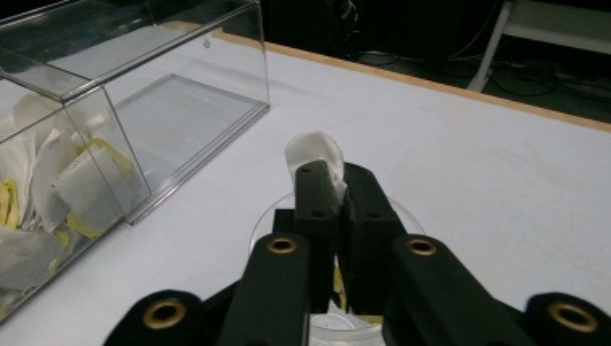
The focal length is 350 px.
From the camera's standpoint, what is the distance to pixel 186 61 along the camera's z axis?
254mm

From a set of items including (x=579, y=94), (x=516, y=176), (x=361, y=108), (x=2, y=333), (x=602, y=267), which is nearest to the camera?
(x=2, y=333)

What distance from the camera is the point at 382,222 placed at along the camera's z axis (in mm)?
78

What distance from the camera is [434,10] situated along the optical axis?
157.0 centimetres

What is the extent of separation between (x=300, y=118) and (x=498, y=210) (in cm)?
20.1

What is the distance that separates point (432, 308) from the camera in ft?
0.181

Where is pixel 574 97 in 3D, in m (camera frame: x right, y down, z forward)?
(1.256, -0.353, 1.639)

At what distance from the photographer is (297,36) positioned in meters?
1.538

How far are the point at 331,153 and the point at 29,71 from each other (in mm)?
209

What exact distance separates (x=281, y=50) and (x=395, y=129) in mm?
224

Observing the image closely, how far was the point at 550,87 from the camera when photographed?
1697 millimetres

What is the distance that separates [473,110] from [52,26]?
408 millimetres

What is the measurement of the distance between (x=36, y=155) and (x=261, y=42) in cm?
20.2

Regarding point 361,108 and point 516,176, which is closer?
point 516,176

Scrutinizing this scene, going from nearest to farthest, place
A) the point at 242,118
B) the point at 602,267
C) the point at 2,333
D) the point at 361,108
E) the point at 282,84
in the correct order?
the point at 2,333
the point at 602,267
the point at 242,118
the point at 361,108
the point at 282,84

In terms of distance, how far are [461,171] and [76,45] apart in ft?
1.208

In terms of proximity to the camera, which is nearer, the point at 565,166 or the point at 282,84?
the point at 565,166

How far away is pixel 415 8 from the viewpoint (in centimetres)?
167.0

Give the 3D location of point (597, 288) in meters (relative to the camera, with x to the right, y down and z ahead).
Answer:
(0.186, 0.074, 0.221)

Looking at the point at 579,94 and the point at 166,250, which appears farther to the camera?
the point at 579,94

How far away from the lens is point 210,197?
0.932 feet

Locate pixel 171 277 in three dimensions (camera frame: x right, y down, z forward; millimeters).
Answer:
(-89, 70, 231)

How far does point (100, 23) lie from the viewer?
0.338m
